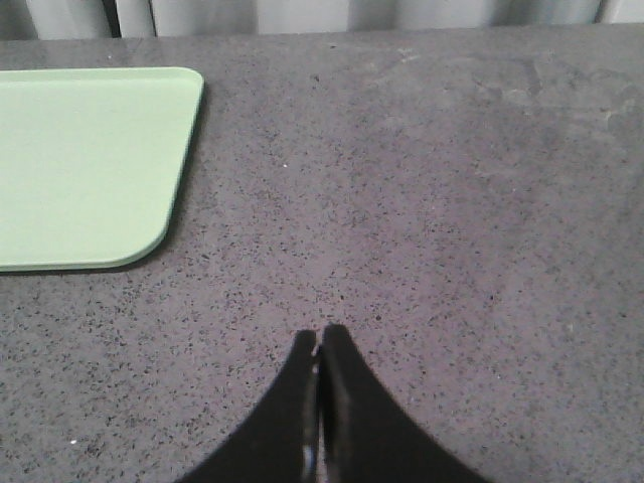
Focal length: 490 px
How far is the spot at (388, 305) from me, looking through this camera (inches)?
12.1 inches.
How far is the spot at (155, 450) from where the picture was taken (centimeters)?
24.9 centimeters.
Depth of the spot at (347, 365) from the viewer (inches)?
3.7 inches.
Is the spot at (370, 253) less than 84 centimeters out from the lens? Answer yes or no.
Yes.
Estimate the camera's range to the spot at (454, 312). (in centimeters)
30.4 centimeters.
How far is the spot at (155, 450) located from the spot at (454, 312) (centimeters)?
18.3 centimeters.
